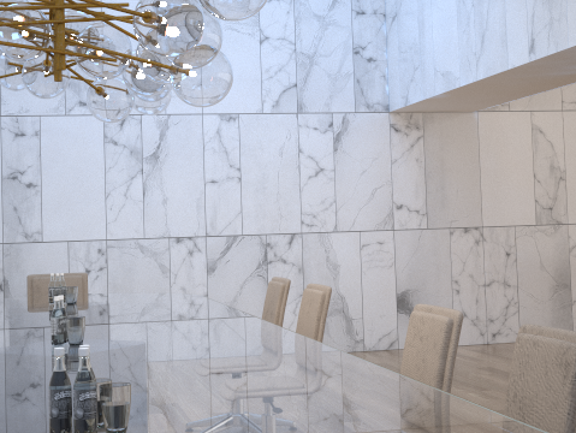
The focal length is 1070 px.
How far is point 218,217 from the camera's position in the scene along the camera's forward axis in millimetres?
10883

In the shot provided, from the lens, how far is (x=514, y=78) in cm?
892

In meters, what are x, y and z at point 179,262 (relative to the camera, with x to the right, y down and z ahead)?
(-1.09, 0.46, 10.79)

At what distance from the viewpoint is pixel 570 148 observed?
38.6 ft

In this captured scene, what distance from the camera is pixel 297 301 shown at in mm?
11051

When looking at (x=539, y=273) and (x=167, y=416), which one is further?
(x=539, y=273)

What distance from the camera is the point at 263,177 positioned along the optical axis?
36.1ft

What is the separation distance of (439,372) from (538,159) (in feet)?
26.6

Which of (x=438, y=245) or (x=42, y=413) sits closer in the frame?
(x=42, y=413)

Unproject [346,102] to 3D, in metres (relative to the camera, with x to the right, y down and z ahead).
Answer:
(0.62, -1.20, 11.20)

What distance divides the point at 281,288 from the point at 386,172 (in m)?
4.77

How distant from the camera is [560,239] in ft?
38.4

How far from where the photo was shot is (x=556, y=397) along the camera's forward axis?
3.06 m

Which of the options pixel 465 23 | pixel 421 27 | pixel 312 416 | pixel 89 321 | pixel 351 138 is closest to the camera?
pixel 312 416

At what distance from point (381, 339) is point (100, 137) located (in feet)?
11.8

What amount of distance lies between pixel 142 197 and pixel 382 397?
7895 mm

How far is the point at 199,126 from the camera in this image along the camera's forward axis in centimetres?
1085

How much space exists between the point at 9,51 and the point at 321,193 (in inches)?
251

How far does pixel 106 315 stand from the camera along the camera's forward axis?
6324mm

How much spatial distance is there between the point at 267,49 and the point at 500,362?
3918 millimetres

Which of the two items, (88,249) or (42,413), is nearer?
(42,413)

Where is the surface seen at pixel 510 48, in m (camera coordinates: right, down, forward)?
(1.74, -1.32, 8.32)

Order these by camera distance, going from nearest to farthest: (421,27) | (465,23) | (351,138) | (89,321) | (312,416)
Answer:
1. (312,416)
2. (89,321)
3. (465,23)
4. (421,27)
5. (351,138)
